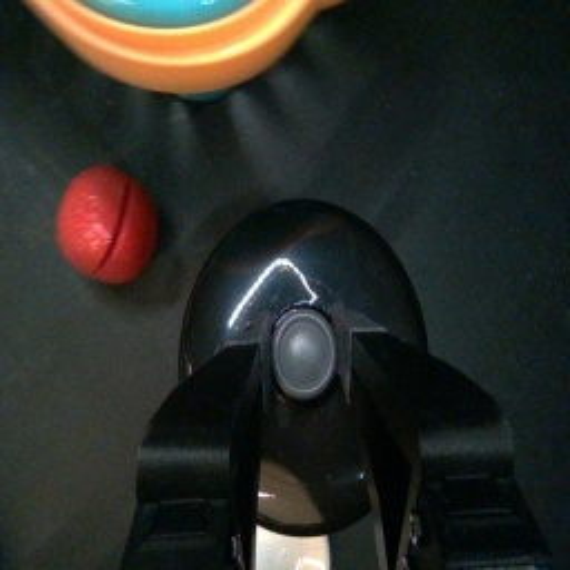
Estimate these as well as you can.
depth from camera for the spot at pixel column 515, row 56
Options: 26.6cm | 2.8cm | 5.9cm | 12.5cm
26.6cm
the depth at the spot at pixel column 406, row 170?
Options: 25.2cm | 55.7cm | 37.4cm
25.2cm
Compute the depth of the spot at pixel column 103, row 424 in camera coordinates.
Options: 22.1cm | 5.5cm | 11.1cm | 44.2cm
22.1cm
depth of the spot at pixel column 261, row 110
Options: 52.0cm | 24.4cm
24.4cm
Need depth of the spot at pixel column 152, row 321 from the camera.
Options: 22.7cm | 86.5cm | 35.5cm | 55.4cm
22.7cm
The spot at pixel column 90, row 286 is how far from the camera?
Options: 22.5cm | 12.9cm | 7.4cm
22.5cm
